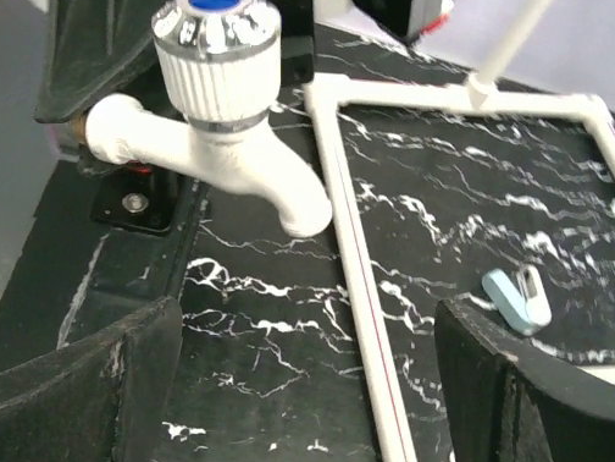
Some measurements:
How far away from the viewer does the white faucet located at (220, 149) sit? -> ~0.182 metres
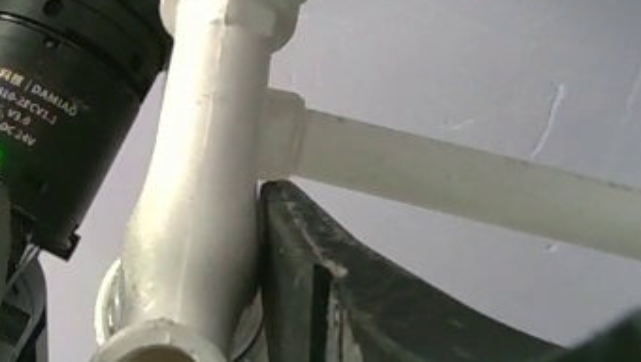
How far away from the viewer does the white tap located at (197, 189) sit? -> ~0.128 metres
